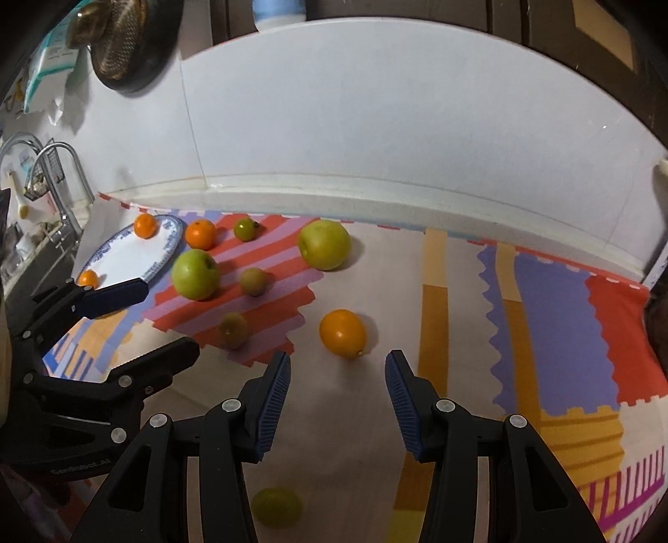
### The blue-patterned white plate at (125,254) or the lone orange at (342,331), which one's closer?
the lone orange

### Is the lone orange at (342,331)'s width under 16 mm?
no

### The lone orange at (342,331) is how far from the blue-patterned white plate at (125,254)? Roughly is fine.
372 mm

